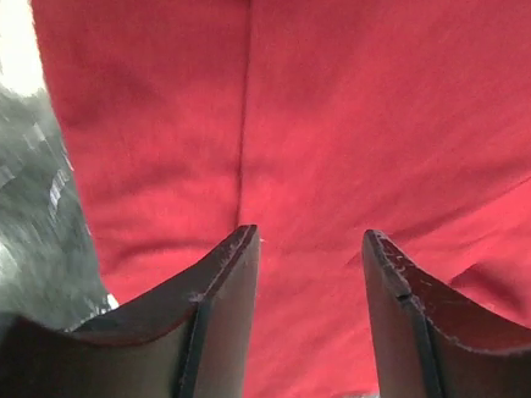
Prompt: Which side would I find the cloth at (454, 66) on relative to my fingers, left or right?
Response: right

